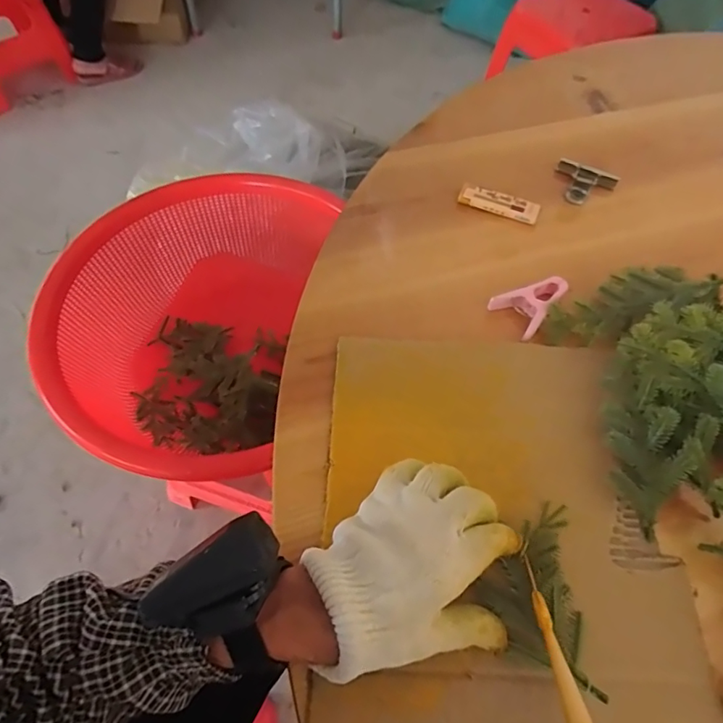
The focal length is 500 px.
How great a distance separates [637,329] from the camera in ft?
1.172

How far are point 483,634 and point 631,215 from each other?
1.402ft

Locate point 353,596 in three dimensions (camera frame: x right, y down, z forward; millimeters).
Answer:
(-4, 123, 260)

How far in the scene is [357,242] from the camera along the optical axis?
1.582 ft

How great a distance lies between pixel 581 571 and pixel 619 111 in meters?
0.535

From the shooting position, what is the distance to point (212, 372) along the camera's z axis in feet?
2.115

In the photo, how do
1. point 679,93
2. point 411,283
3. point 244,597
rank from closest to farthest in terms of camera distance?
1. point 244,597
2. point 411,283
3. point 679,93

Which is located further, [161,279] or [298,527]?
[161,279]

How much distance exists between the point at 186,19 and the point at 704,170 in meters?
2.465

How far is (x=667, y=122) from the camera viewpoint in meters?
0.576

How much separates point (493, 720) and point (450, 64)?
2330 mm

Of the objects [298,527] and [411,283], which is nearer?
[298,527]

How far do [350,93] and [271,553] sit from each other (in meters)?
2.112

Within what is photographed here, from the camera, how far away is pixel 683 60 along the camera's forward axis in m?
0.657

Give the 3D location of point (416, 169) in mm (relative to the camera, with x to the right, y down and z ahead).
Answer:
(59, -206, 532)

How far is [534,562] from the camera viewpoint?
31.6 centimetres

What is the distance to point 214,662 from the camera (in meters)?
0.263

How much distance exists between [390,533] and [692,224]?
0.445m

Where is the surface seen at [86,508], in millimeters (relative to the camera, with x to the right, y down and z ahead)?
(-574, 308, 1038)

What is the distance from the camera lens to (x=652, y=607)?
31.4 centimetres

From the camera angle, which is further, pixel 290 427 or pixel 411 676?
pixel 290 427

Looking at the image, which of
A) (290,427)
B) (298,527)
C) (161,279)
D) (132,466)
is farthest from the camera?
(161,279)

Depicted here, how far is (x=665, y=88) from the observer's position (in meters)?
0.616
